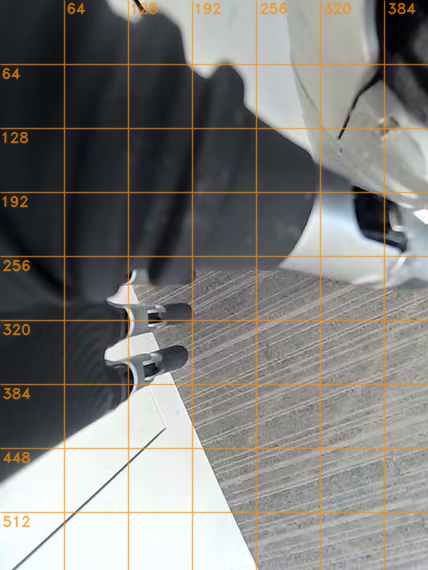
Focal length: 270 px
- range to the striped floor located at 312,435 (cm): 60.1
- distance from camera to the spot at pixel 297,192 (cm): 6.1
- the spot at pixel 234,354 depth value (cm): 64.4
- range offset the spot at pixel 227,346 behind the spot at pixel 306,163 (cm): 58.6
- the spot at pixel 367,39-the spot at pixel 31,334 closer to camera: spot at pixel 31,334
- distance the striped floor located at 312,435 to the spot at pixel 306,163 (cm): 68.2
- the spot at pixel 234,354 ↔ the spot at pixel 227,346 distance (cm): 2.7
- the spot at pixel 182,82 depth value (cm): 5.3
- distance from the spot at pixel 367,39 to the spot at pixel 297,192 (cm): 7.5
